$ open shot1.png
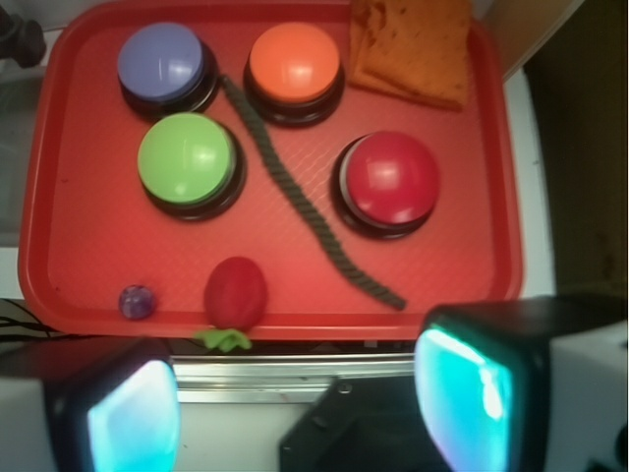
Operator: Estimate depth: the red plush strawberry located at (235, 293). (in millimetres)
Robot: Approximately 223 millimetres
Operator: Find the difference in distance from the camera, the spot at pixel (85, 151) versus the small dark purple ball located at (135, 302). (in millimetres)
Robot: Approximately 39 millimetres
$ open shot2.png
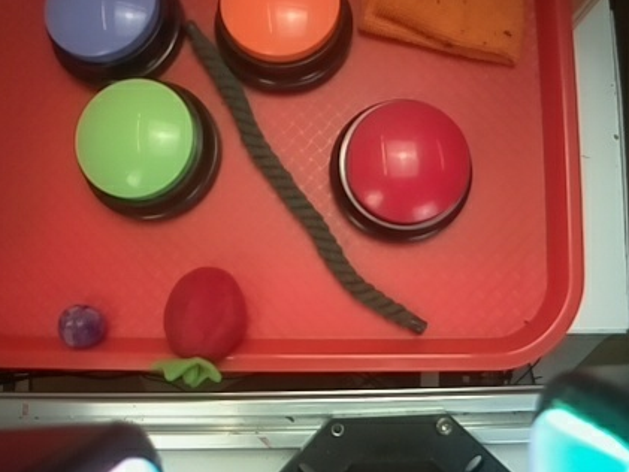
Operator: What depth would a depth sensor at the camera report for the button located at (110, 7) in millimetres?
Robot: Approximately 308 millimetres
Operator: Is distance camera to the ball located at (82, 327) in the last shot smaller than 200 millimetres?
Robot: No
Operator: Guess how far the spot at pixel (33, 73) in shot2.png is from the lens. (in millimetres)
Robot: Approximately 337 millimetres
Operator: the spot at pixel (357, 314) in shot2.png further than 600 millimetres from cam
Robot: No
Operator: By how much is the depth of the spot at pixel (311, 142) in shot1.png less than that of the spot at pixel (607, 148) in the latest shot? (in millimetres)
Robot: 47 millimetres
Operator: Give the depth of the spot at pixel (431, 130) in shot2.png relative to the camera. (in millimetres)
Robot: Approximately 289 millimetres
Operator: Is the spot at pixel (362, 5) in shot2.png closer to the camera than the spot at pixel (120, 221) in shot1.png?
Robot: No
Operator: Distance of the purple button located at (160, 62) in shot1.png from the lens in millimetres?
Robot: Approximately 253 millimetres
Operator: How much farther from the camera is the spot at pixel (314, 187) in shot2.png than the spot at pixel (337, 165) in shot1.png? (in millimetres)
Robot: 56 millimetres
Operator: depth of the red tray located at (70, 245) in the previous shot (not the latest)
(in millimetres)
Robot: Approximately 260 millimetres
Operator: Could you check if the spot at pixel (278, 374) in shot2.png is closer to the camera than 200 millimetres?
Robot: No
